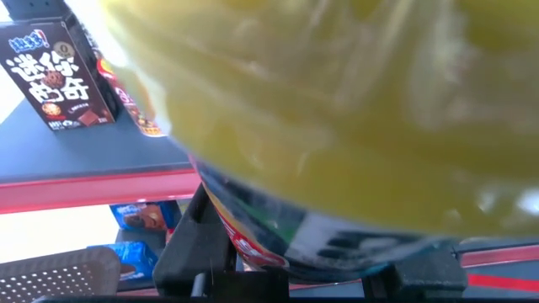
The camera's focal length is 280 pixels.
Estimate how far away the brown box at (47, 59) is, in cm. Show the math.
True size ≈ 14.3 cm
Opposite edges: (28, 20), (81, 126)
Apparent size = sqrt((81 - 28)^2 + (126 - 20)^2) = 119 px
Distance = focal length * true size / apparent size = 280 * 14.3 / 119 = 33.6 cm
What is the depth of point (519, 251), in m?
0.68
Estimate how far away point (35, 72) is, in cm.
33.8
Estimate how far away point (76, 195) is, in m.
0.35
